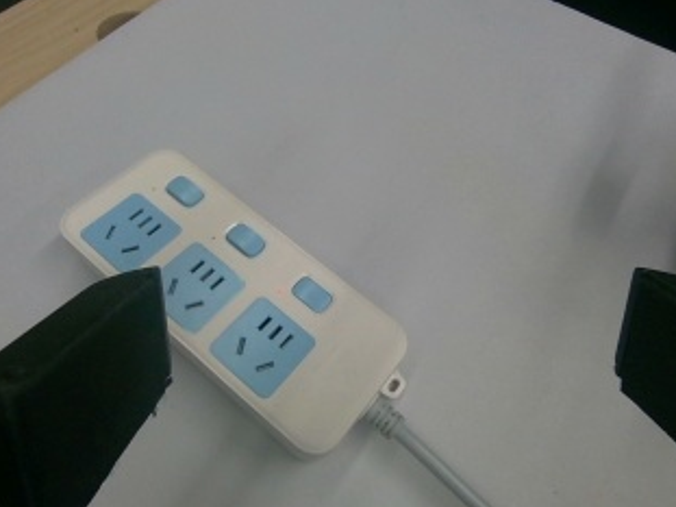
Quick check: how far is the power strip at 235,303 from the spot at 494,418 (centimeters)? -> Approximately 13.9 centimeters.
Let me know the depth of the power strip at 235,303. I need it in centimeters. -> Approximately 21.4 centimeters.
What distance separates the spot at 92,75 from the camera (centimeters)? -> Approximately 30.8 centimeters.
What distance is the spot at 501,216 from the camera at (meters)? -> Approximately 0.293 meters.
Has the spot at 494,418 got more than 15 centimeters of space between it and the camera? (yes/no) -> Yes.
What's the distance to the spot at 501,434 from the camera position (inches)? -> Approximately 9.0 inches.
